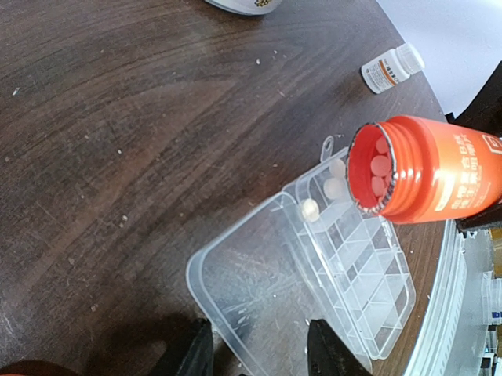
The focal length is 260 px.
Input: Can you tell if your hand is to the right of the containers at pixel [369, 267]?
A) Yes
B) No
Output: B
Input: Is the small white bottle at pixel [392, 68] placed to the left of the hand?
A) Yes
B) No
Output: B
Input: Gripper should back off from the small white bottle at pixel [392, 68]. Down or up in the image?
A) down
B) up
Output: A
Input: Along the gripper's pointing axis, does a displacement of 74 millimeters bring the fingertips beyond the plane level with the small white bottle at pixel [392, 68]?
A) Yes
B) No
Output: B
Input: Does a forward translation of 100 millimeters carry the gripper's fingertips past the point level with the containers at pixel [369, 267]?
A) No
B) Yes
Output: B
